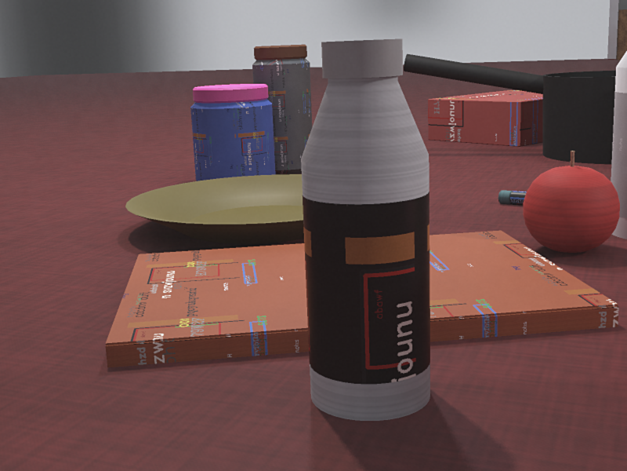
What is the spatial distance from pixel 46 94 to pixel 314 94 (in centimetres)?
122.7

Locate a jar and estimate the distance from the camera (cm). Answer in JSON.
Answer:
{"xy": [232, 131], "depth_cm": 81.6}

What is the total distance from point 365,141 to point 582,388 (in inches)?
5.44

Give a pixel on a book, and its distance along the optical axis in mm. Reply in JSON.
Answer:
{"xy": [273, 303], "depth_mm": 418}

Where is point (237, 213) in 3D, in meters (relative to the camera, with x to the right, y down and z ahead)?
(-0.065, -0.019, 0.690)

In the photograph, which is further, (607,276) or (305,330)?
(607,276)

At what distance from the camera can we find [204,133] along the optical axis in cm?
82.6

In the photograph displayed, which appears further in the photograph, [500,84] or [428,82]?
[428,82]

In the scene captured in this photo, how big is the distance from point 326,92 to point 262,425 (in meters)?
0.128

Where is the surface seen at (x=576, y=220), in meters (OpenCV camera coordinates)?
(0.165, -0.009, 0.508)

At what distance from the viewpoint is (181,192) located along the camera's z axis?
0.712m

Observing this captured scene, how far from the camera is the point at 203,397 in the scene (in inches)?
13.21

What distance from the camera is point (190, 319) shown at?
1.308 feet

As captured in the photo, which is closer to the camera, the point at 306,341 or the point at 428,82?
the point at 306,341

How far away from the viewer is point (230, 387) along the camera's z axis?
1.131 feet

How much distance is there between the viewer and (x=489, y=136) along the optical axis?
3.619 ft

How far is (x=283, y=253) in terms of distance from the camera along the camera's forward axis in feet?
1.697

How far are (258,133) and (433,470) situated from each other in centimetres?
59.4

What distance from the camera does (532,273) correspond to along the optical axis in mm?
453
